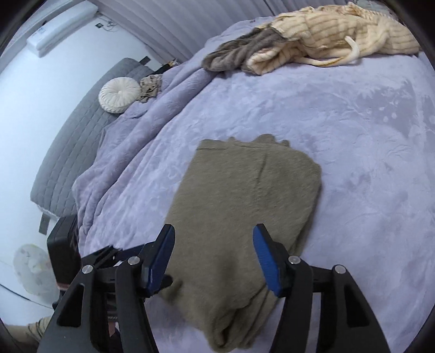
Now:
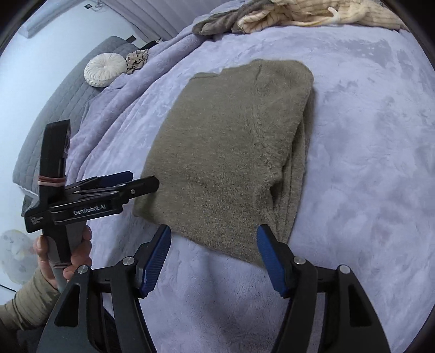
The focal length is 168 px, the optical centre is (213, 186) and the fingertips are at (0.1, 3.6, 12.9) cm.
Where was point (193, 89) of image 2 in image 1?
[202, 162]
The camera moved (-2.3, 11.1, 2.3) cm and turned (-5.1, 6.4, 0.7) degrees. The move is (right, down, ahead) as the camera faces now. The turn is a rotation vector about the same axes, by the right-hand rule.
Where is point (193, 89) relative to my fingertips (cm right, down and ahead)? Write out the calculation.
Match in image 1: (202, 162)
Lens distortion: too large to triangulate
Depth by eye ≈ 24.7 cm
Right of the camera ≈ -3.2 cm
Down from the camera ≈ -16.2 cm
Offset = (right, down, depth) - fingertips = (-3.2, -16.2, 24.7) - (0.1, 3.6, 12.9) = (-3.3, -19.8, 11.8) cm
Would the fingertips close on that exact spot? no
